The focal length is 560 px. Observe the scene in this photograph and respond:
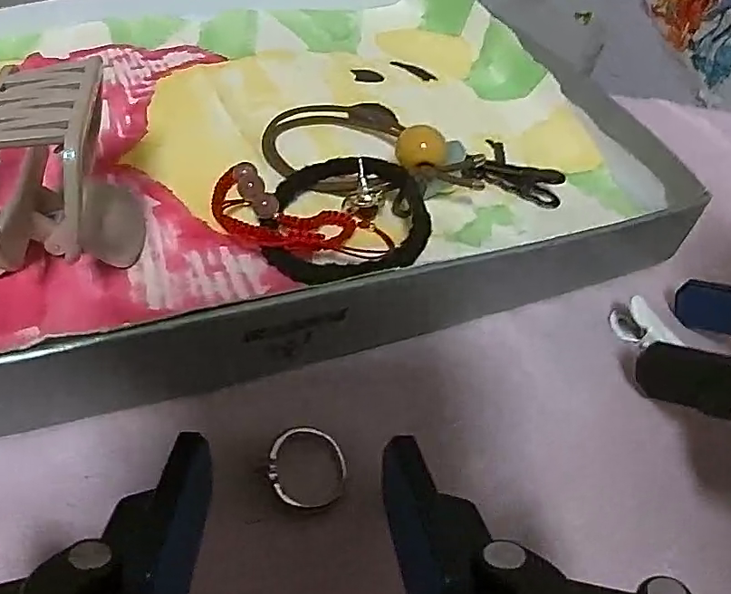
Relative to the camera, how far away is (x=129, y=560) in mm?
72

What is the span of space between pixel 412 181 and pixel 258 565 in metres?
0.12

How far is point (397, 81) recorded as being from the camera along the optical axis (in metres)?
0.26

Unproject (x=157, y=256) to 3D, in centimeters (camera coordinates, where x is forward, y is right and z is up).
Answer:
(15.2, -6.0, 1.2)

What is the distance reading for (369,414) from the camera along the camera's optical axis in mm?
138

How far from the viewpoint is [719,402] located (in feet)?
0.45

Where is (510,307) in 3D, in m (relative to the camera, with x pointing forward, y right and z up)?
(0.171, 0.046, -0.003)

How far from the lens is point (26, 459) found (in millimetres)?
107

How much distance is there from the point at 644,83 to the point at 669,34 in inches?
5.01

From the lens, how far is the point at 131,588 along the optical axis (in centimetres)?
6.7

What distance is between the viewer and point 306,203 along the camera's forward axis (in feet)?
0.58

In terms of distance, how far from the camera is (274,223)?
16.2cm

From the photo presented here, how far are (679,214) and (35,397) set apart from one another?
0.20 meters

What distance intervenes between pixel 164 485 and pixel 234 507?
28mm

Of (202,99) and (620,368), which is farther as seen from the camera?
(202,99)

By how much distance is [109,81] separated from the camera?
208mm

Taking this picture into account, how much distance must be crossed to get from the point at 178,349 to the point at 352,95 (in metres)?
0.17

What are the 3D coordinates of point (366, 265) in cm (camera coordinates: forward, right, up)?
(14.9, 0.0, 0.8)

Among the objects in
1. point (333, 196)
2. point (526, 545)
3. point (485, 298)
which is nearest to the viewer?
point (526, 545)

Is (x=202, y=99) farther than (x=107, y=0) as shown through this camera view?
No

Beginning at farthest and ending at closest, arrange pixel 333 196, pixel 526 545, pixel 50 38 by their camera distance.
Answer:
pixel 50 38 > pixel 333 196 > pixel 526 545

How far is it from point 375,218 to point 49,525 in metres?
0.13

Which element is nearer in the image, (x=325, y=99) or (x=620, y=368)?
(x=620, y=368)
